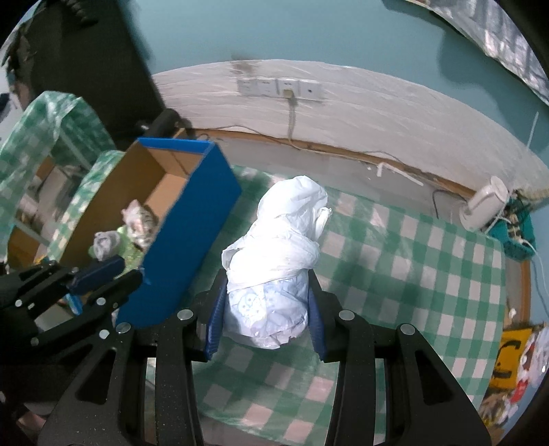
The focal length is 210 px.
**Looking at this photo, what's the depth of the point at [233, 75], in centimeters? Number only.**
69.7

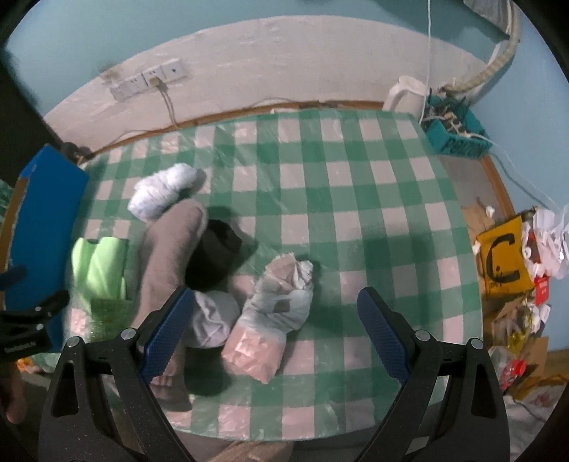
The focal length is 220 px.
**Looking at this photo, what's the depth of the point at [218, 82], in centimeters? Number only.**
66.1

